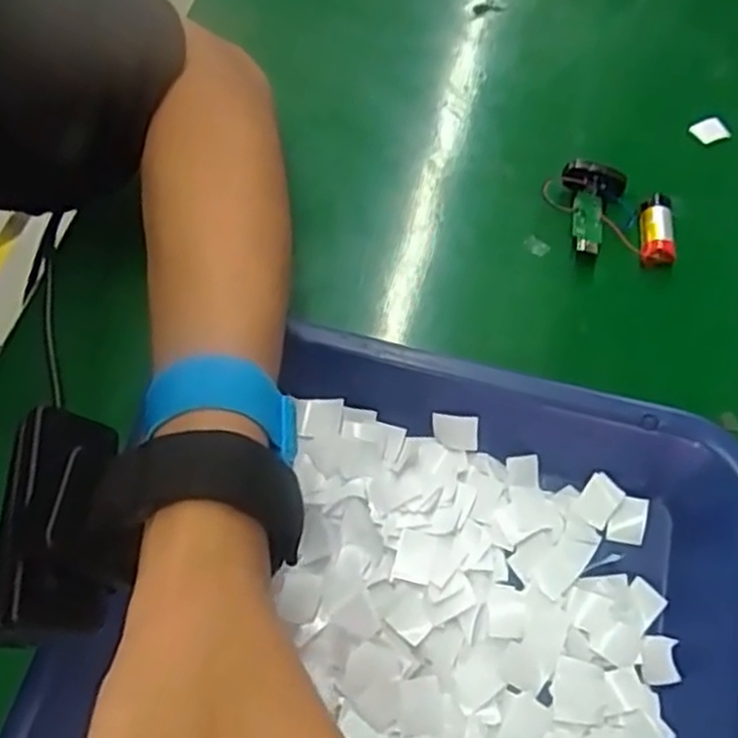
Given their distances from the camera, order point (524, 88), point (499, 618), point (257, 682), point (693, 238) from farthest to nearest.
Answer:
point (524, 88)
point (693, 238)
point (499, 618)
point (257, 682)

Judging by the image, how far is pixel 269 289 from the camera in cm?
28.2

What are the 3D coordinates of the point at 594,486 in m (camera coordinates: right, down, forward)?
(0.098, 0.050, 0.325)

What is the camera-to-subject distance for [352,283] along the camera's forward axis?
1.230 feet

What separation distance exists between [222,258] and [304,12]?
0.250 m

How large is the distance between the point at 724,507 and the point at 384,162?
0.787 ft

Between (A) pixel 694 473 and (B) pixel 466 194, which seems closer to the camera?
(A) pixel 694 473

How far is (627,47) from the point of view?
0.455 metres

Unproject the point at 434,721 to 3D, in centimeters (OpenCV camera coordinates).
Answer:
(2.5, 12.9, 28.7)

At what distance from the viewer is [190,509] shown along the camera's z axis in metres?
0.219

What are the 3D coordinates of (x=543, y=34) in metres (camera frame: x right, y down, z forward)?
(0.109, -0.209, 0.464)

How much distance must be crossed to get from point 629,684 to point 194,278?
22.4cm

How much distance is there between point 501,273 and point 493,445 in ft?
0.333

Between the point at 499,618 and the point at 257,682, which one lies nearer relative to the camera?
the point at 257,682

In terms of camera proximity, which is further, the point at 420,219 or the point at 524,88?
the point at 524,88

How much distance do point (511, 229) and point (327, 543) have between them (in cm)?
19.0

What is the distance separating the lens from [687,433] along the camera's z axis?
1.011 feet

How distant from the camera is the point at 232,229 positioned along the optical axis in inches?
11.45

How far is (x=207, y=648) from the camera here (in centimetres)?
20.0

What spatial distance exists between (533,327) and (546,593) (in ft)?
0.427

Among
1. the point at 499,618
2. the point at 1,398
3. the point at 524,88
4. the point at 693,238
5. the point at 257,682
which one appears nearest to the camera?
the point at 257,682

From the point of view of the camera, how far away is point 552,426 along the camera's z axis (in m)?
0.321

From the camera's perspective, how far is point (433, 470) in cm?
32.3
